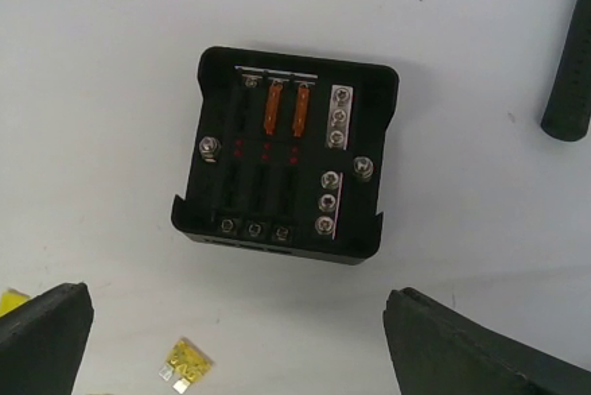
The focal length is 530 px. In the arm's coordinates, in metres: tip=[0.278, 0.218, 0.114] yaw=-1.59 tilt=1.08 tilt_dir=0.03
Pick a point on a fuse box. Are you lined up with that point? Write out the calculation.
Fuse box: at (284, 157)
Going straight down, the gripper lands at: (253, 315)
Error right in the picture ≈ 0.016 m
Error up in the picture ≈ 0.067 m
Picture right, in the arm's axes = (cos(yaw), sin(yaw)) = (cos(-1.59), sin(-1.59)) = (-0.019, -1.000)
Picture up, in the arm's axes = (-sin(yaw), cos(yaw)) = (1.000, -0.019)
Move = error right × picture right + error up × picture up = 0.016 × (-0.019, -1.000) + 0.067 × (1.000, -0.019) = (0.067, -0.017) m
Target = tip + move = (0.278, 0.218) + (0.067, -0.017) = (0.345, 0.201) m
Distance to move = √(0.067² + (-0.017)²) = 0.069 m
Lined up (within 0.02 m)? 0.069 ≥ 0.02, so no
